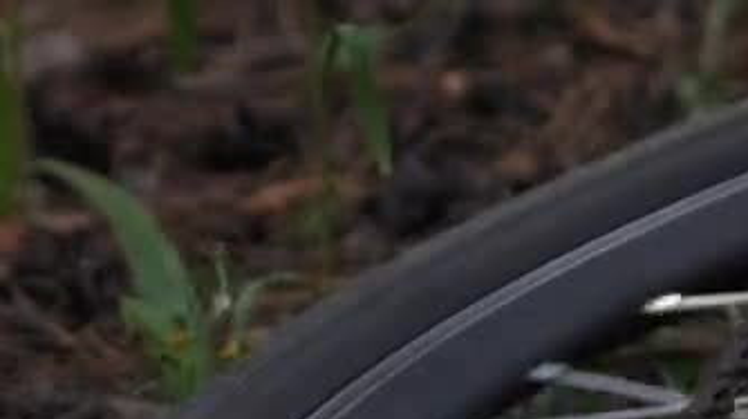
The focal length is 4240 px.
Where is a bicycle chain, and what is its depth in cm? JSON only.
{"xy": [704, 408], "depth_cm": 141.7}
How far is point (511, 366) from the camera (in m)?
1.725
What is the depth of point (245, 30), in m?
2.625
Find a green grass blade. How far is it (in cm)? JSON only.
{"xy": [151, 278], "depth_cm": 191.3}
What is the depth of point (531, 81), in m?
2.488
